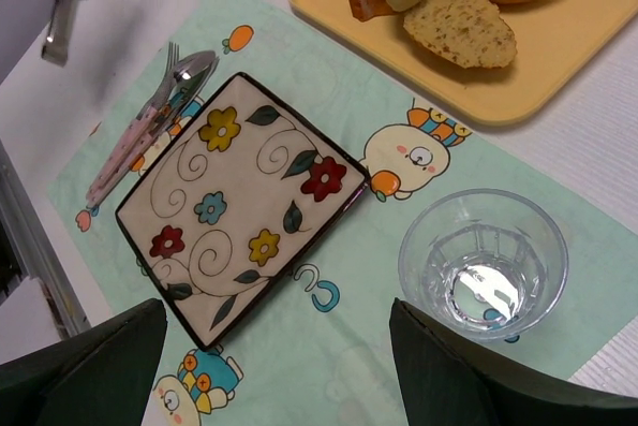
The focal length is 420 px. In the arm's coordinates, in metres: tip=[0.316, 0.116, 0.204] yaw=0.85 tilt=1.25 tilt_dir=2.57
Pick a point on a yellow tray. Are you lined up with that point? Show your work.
Yellow tray: pixel (560, 32)
Where the gripper would land if it went straight down: (390, 362)
Gap right in the image ≈ 0.150 m
Gap up in the image ≈ 0.241 m
Image right, in the arm's axes = (cos(yaw), sin(yaw)) = (cos(0.85), sin(0.85)) = (0.660, 0.751)
Image up, in the arm's axes = (-sin(yaw), cos(yaw)) = (-0.751, 0.660)
Move = gap right × image right + gap up × image up = 0.150 × (0.660, 0.751) + 0.241 × (-0.751, 0.660) = (-0.082, 0.272) m
Target = tip + move = (0.316, 0.116) + (-0.082, 0.272) = (0.234, 0.388) m
Distance to move = √((-0.082)² + 0.272²) = 0.284 m
Lined up (within 0.02 m)? 0.284 ≥ 0.02, so no
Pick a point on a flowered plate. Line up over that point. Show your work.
Flowered plate: pixel (250, 182)
Where the gripper would land if it went straight down: (390, 362)
Gap right in the image ≈ -0.121 m
Gap up in the image ≈ 0.172 m
Image right, in the arm's axes = (cos(yaw), sin(yaw)) = (cos(0.85), sin(0.85)) = (0.660, 0.751)
Image up, in the arm's axes = (-sin(yaw), cos(yaw)) = (-0.751, 0.660)
Move = gap right × image right + gap up × image up = -0.121 × (0.660, 0.751) + 0.172 × (-0.751, 0.660) = (-0.209, 0.023) m
Target = tip + move = (0.316, 0.116) + (-0.209, 0.023) = (0.107, 0.139) m
Distance to move = √((-0.209)² + 0.023²) = 0.210 m
Lined up before moving (within 0.02 m)? 0.210 ≥ 0.02, so no
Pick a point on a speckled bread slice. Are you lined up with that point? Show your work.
Speckled bread slice: pixel (464, 31)
Where the gripper would land if it went straight down: (390, 362)
Gap right in the image ≈ 0.084 m
Gap up in the image ≈ 0.250 m
Image right, in the arm's axes = (cos(yaw), sin(yaw)) = (cos(0.85), sin(0.85)) = (0.660, 0.751)
Image up, in the arm's axes = (-sin(yaw), cos(yaw)) = (-0.751, 0.660)
Move = gap right × image right + gap up × image up = 0.084 × (0.660, 0.751) + 0.250 × (-0.751, 0.660) = (-0.132, 0.228) m
Target = tip + move = (0.316, 0.116) + (-0.132, 0.228) = (0.184, 0.344) m
Distance to move = √((-0.132)² + 0.228²) = 0.263 m
Lined up (within 0.02 m)? 0.263 ≥ 0.02, so no
